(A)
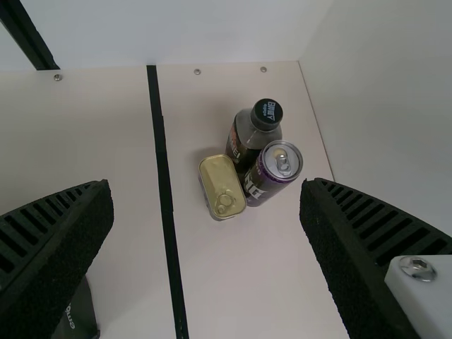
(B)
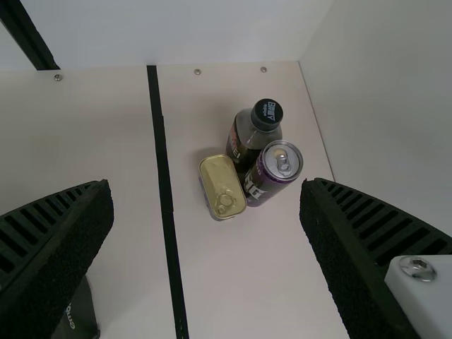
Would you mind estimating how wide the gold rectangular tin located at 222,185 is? Just about 57 mm.
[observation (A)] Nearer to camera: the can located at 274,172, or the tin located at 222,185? It looks like the can is nearer.
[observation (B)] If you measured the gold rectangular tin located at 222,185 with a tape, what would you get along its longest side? It comes to about 102 mm.
